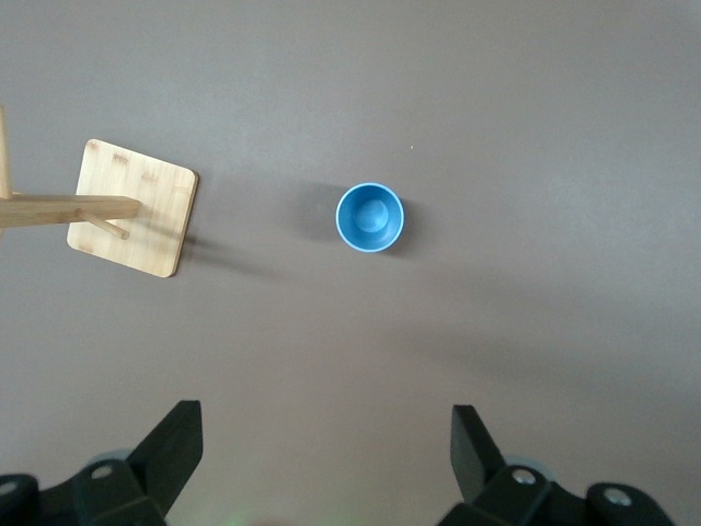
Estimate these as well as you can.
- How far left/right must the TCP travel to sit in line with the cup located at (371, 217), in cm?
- right: 3.4 cm
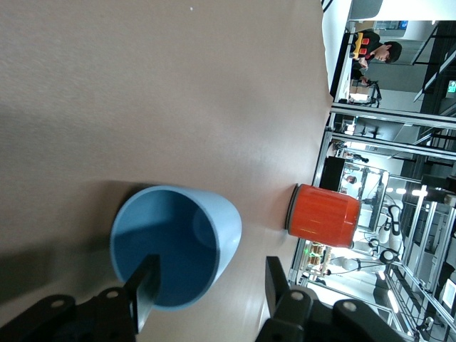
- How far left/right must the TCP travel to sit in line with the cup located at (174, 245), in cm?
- left: 3.9 cm
